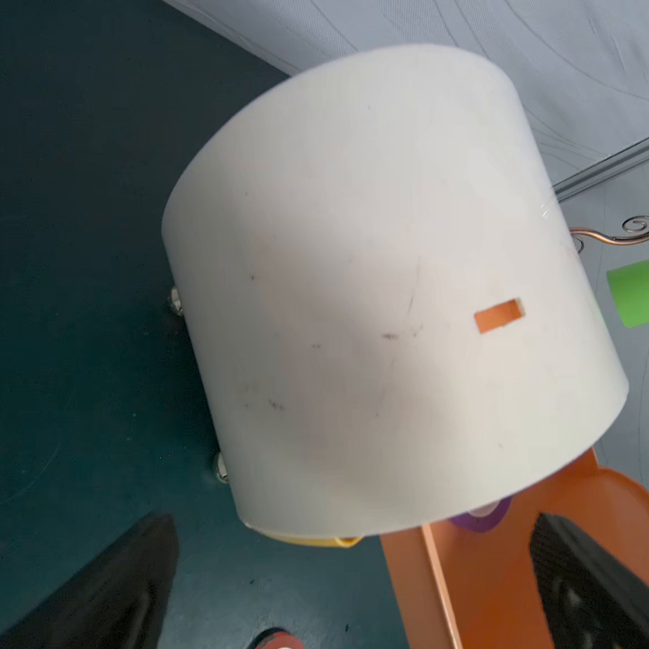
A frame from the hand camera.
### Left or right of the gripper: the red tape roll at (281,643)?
left

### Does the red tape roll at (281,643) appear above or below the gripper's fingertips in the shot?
below

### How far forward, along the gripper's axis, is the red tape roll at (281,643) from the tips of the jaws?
0.088 metres

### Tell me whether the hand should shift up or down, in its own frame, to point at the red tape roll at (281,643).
down

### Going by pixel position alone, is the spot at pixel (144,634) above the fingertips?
no

